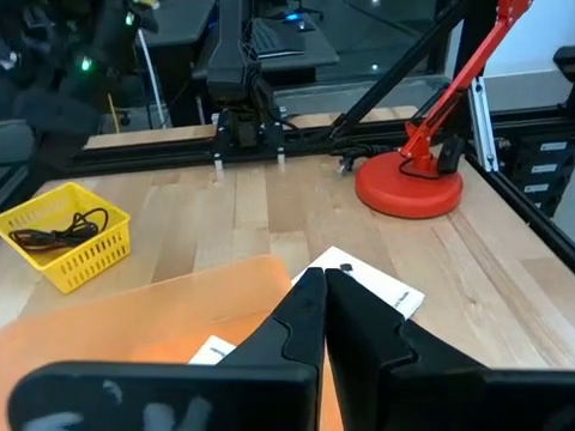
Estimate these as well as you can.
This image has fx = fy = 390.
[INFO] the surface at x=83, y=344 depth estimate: 35.7 cm
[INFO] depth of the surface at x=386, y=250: 47.6 cm
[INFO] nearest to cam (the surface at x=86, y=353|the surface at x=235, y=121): the surface at x=86, y=353
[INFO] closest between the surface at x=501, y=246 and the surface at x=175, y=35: the surface at x=501, y=246
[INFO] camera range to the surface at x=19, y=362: 33.0 cm
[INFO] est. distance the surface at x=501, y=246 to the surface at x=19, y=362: 52.2 cm
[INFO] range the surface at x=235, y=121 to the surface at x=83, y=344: 42.5 cm
